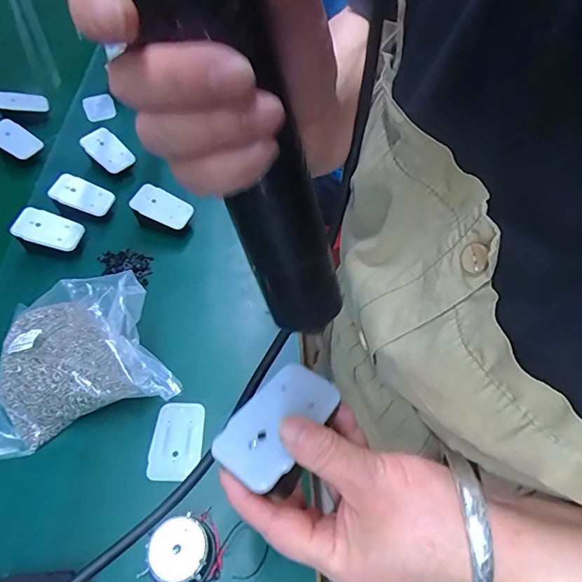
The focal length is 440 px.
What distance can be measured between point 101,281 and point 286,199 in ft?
0.917

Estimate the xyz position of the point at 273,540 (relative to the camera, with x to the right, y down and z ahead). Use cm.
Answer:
(-0.9, 11.9, 21.2)

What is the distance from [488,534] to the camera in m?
0.186

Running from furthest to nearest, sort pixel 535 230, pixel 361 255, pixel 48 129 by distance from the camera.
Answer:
pixel 48 129
pixel 361 255
pixel 535 230

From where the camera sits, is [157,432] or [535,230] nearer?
[535,230]

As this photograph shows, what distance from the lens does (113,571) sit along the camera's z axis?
33.9 cm

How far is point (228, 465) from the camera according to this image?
0.757ft

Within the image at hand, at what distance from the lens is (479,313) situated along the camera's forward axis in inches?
7.24

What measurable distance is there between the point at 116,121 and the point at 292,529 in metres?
0.682

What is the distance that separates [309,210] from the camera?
186 mm

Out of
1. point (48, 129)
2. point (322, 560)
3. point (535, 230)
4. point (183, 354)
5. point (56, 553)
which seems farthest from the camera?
point (48, 129)

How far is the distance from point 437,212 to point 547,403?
0.330 feet

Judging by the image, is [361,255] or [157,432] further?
[157,432]

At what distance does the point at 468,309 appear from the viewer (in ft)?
0.638

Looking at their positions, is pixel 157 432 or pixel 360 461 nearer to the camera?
pixel 360 461

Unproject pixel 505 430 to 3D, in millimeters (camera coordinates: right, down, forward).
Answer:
(87, 57, 180)

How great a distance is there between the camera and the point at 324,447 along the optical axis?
0.216 meters

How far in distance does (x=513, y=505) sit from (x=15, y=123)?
2.481 feet

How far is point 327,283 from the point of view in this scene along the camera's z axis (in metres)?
0.195

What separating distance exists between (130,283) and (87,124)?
45.6 centimetres

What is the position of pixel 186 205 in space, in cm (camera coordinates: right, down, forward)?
(-13.1, -10.7, 55.9)

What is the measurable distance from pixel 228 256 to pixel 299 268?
0.365 metres

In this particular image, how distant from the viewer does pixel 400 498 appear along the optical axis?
0.641 feet
